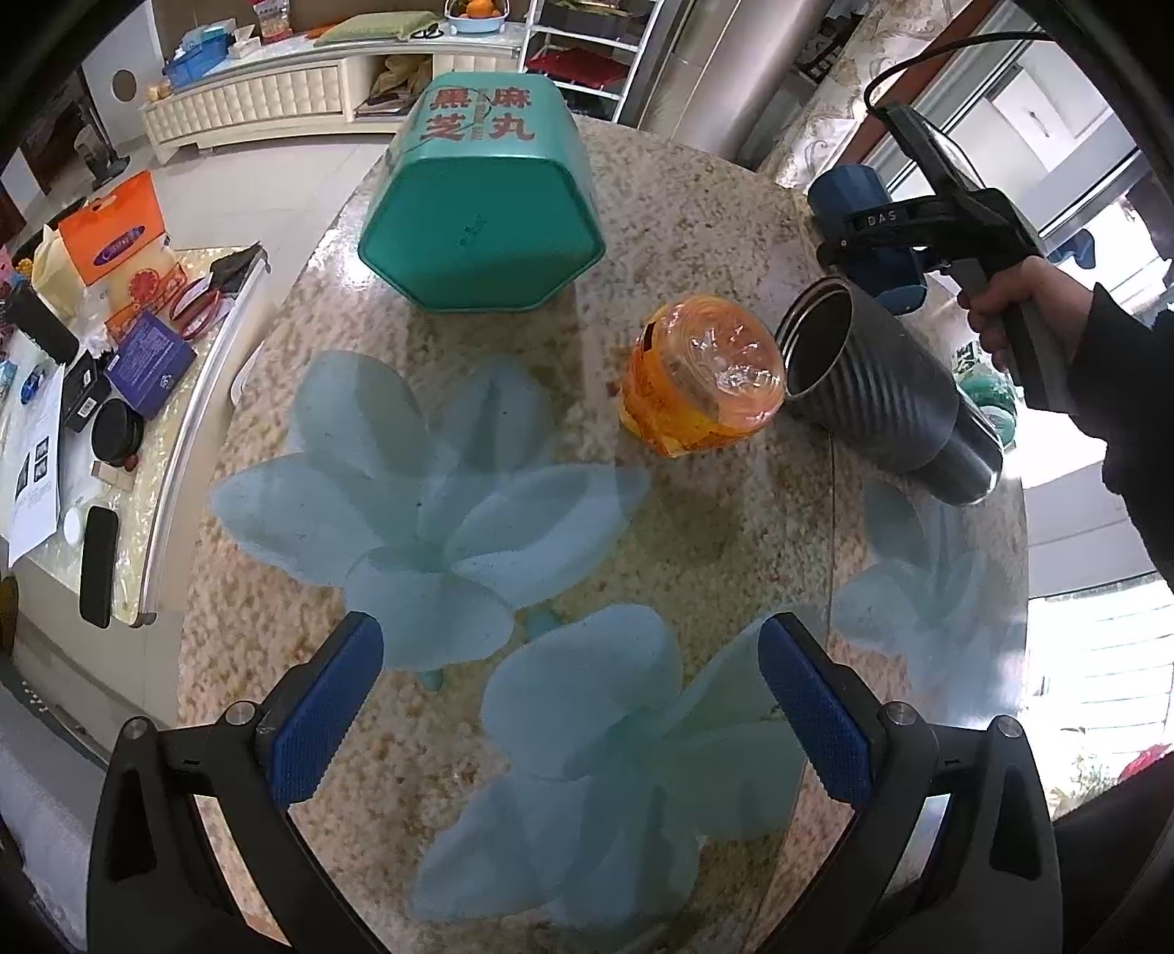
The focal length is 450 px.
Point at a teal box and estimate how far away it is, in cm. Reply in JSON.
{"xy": [483, 216], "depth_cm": 15.1}
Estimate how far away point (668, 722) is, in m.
0.184
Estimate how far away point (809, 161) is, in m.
0.886
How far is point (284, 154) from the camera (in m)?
1.046
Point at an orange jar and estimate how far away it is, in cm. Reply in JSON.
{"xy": [703, 382], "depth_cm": 16.4}
